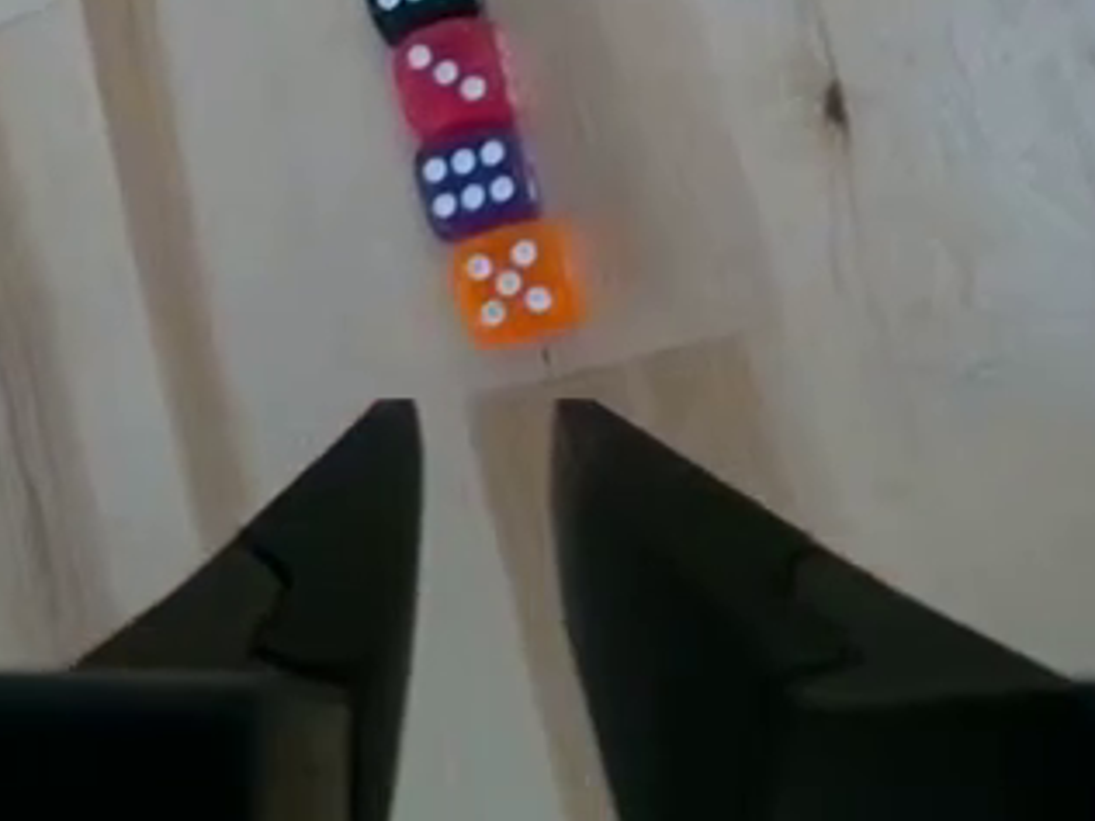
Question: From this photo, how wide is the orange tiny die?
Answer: 1.4 cm.

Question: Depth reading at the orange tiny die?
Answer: 14.0 cm.

